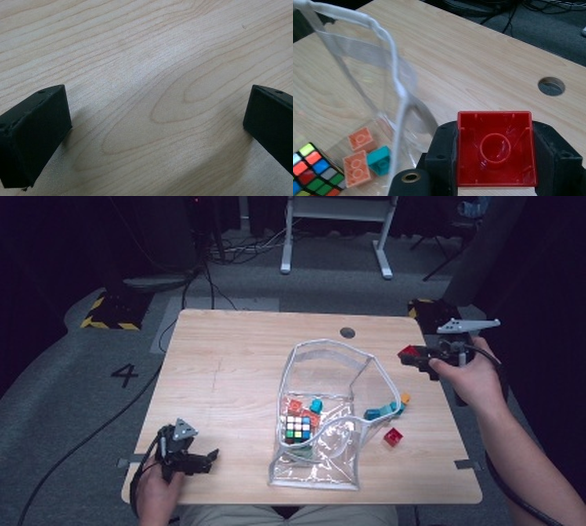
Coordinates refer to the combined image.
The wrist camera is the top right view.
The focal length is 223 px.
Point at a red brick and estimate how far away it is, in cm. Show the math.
Location: (496, 149)
Edges: (497, 111), (497, 186)
Apparent span = 186 - 111 = 75 px
Actual span: about 3.2 cm
Distance from the camera = focal length * actual span / apparent span = 223 * 3.2 / 75 = 9.5 cm
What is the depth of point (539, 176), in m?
0.09
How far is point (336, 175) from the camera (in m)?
0.29
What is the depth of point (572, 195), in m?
0.07
